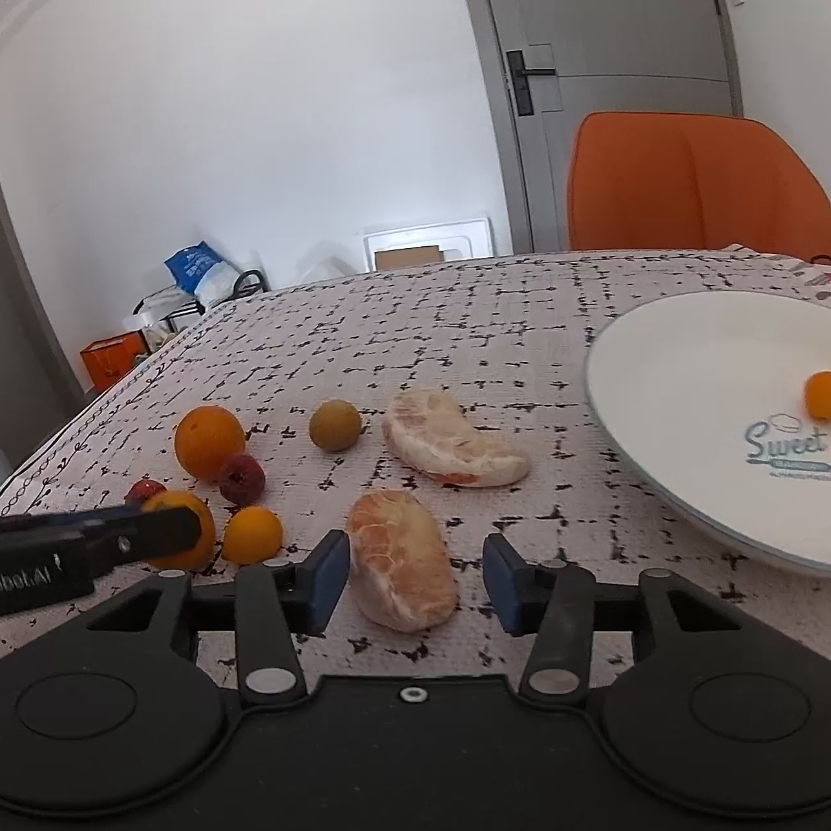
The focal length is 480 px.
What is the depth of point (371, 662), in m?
0.148
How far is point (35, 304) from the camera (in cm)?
196.0
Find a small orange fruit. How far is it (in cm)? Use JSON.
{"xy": [207, 435], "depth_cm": 23.6}
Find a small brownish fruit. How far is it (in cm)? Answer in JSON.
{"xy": [336, 421], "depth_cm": 24.4}
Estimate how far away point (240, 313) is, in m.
0.509
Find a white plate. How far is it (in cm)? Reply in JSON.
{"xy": [696, 383], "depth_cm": 21.8}
